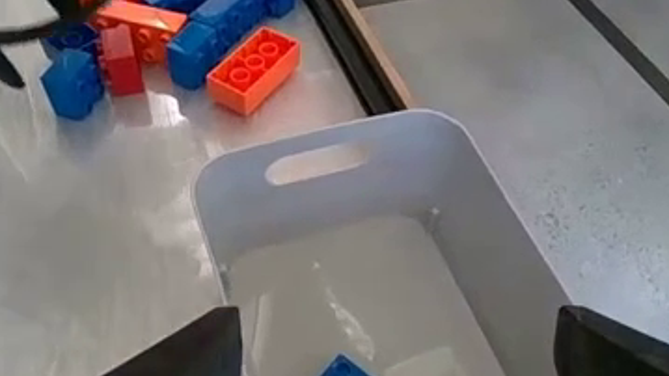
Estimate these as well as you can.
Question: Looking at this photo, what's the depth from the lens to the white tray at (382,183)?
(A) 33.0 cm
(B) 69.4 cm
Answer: A

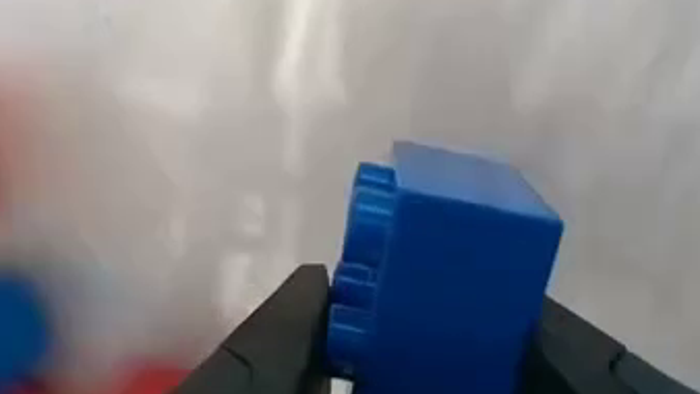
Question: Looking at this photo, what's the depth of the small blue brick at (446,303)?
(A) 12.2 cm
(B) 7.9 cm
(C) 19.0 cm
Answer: B

